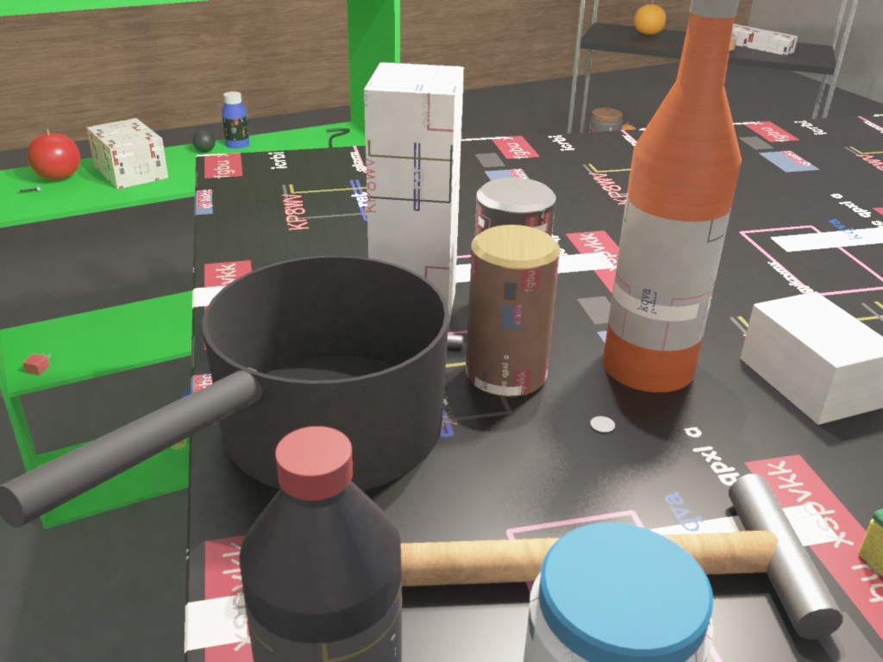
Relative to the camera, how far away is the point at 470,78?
393.1 centimetres

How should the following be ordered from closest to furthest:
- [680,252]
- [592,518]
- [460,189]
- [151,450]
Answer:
1. [151,450]
2. [592,518]
3. [680,252]
4. [460,189]

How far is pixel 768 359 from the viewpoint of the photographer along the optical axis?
704 mm

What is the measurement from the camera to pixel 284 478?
1.121 ft

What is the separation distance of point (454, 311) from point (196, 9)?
289.3 centimetres

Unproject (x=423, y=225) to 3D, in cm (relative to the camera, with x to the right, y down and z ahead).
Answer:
(-1.4, -8.6, 71.1)

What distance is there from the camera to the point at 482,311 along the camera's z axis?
65.0 centimetres

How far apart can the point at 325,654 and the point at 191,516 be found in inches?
9.32

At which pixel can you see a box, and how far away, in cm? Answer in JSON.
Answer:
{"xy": [816, 356], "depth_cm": 65.3}

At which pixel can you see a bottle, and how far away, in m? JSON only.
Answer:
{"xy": [322, 562], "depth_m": 0.348}

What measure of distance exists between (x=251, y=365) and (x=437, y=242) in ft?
0.593

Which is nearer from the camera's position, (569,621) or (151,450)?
(569,621)

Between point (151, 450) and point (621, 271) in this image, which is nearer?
point (151, 450)

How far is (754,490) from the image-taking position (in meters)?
0.563

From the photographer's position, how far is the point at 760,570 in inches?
20.76

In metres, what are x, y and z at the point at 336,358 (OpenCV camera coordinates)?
(-0.087, 0.022, 0.719)

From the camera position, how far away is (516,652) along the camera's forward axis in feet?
1.591

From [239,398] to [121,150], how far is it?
1008 mm

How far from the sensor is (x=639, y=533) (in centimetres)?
39.8
